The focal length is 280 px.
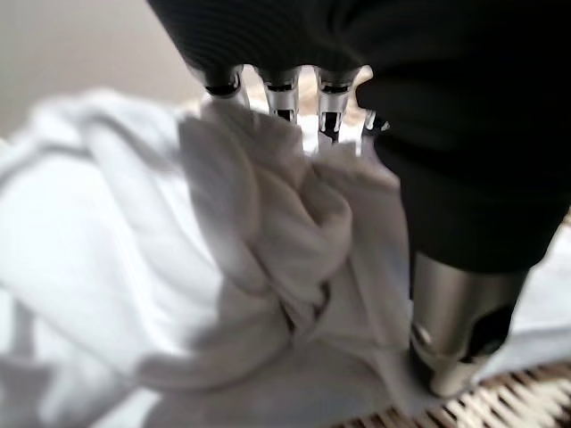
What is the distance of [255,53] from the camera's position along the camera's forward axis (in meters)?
0.09

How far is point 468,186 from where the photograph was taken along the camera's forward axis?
58 mm

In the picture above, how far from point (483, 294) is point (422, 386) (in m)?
0.06

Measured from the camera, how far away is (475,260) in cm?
7.0

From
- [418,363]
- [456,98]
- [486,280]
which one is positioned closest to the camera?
[456,98]

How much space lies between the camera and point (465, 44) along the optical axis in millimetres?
48

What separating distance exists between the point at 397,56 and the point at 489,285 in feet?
0.20

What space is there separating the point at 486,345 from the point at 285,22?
0.11 m

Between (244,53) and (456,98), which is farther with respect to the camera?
(244,53)

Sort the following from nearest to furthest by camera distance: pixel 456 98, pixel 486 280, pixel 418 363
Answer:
pixel 456 98 → pixel 486 280 → pixel 418 363

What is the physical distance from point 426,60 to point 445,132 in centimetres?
1.4

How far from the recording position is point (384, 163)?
0.07 m

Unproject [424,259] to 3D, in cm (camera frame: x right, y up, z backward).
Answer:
(3.8, -0.8, -7.9)

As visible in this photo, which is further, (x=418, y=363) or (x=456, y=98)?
(x=418, y=363)

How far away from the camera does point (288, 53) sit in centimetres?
8.9

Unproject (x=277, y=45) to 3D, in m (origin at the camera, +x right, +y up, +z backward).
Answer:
(-0.004, 0.057, -0.087)

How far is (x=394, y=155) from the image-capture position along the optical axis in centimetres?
6.7

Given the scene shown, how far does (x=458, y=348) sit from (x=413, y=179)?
0.06m

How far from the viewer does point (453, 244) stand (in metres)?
0.07

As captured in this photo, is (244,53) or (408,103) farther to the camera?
(244,53)

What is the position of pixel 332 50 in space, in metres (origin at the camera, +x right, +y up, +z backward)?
(0.012, 0.054, -0.084)

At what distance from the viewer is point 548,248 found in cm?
6.8
